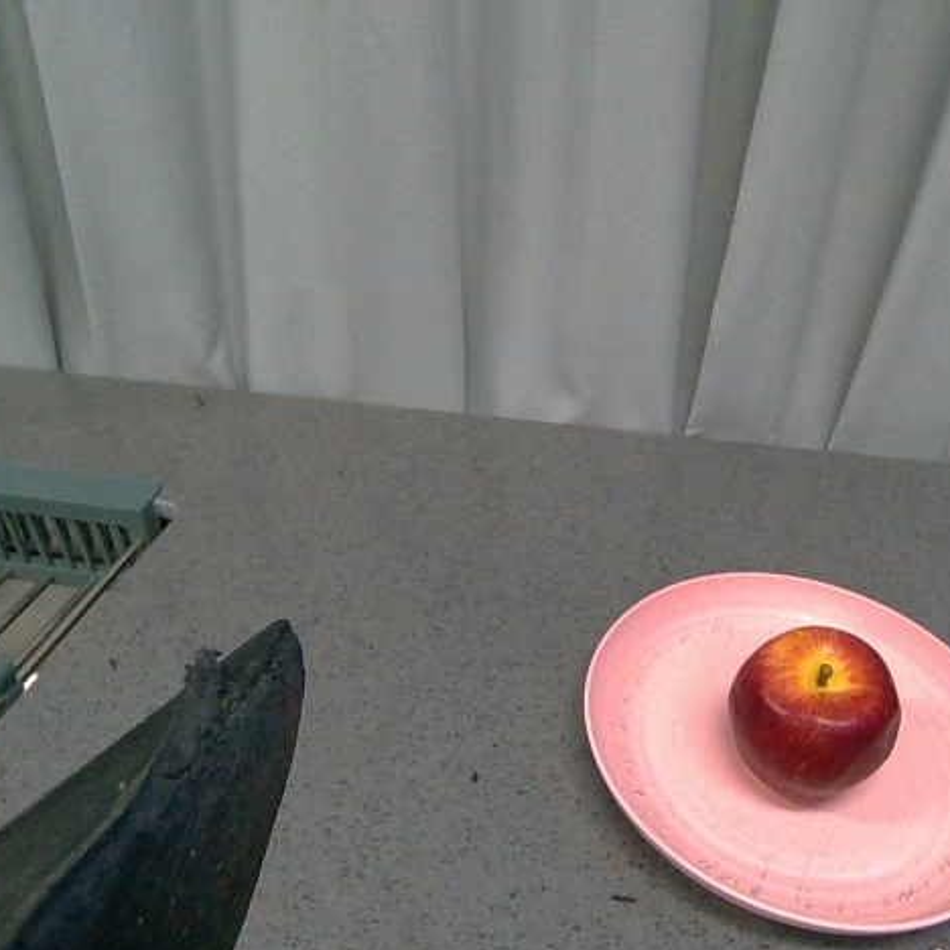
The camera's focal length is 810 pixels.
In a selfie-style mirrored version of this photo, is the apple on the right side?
no
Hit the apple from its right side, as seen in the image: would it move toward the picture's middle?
yes
